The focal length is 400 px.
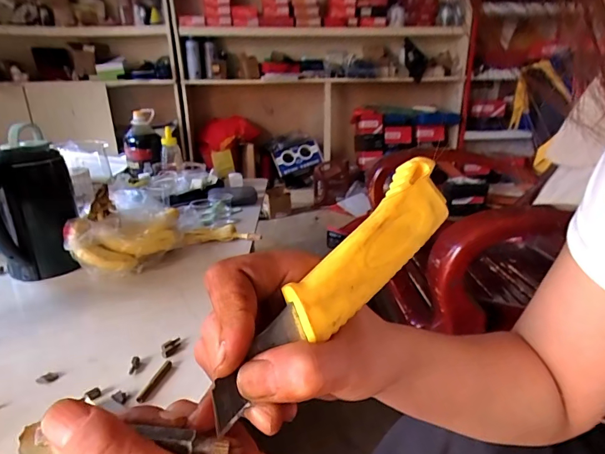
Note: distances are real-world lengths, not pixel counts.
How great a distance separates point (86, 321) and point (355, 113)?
2109 millimetres

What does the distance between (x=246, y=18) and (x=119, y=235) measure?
1.74m

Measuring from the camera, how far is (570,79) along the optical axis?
5.449ft

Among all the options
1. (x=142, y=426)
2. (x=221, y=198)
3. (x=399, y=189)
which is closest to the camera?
(x=142, y=426)

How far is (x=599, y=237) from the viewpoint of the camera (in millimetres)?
270

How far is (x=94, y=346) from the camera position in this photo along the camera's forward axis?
0.58m

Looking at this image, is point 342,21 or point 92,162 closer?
point 92,162

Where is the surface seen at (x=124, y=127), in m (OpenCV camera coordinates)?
(-1.125, -0.624, 2.493)

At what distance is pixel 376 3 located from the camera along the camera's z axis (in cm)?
219.8

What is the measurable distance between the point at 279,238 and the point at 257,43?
1138 millimetres

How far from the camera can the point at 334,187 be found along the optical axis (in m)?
2.50

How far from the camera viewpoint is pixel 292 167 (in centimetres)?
252.4

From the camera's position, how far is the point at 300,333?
17.4 centimetres

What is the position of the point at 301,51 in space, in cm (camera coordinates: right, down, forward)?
(-0.5, -102.3, 230.2)

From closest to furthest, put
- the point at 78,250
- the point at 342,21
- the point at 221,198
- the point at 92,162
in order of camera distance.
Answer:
the point at 78,250 < the point at 221,198 < the point at 92,162 < the point at 342,21

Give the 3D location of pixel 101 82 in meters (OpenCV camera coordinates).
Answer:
(-1.180, -0.848, 2.319)

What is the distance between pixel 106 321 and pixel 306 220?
5.450ft

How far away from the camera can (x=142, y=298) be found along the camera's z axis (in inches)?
28.18

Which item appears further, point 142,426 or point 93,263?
point 93,263

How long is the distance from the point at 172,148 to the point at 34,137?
0.40 meters

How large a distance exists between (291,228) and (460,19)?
1554 millimetres

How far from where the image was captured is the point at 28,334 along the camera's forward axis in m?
0.61

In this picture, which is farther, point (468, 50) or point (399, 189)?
point (468, 50)
